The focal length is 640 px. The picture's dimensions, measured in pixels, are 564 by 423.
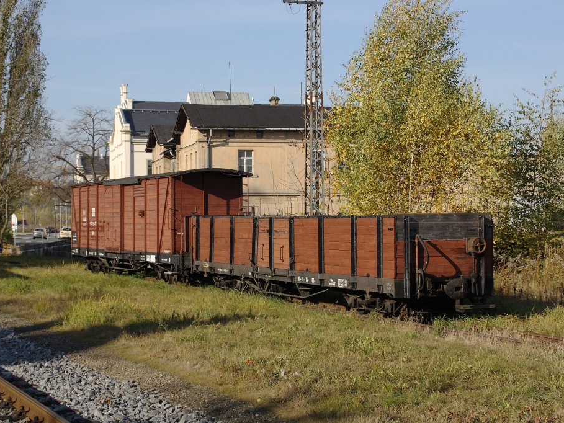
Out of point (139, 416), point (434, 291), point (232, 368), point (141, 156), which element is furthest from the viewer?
point (141, 156)

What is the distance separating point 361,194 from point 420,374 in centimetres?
1315

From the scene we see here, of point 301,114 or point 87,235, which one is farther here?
point 301,114

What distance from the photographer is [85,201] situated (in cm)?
2563

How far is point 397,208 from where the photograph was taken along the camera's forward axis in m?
20.6

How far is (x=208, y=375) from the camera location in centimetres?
850

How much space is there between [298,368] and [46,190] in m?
62.1

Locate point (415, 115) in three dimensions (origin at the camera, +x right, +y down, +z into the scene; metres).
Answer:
(4.08, -2.95, 19.77)

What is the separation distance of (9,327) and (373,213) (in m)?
11.9

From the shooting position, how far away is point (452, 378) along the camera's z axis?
776 cm

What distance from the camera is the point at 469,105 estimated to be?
20245 millimetres

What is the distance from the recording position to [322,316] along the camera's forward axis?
12549 millimetres

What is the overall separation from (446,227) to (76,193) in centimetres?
1871

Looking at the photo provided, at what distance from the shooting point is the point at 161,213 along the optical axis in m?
19.9

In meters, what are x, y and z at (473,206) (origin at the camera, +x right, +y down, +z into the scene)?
(6.03, -0.17, 20.44)

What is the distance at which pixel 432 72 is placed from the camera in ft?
68.7

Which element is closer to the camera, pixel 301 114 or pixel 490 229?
pixel 490 229

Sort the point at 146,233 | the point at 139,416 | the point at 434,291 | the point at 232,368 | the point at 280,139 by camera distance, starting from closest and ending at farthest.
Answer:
the point at 139,416 < the point at 232,368 < the point at 434,291 < the point at 146,233 < the point at 280,139

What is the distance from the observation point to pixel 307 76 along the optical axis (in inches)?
922

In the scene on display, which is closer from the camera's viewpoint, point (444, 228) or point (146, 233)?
point (444, 228)

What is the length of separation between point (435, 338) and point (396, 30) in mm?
15781

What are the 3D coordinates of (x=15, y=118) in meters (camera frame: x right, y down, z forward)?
(-14.90, -5.23, 35.77)

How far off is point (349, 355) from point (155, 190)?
492 inches
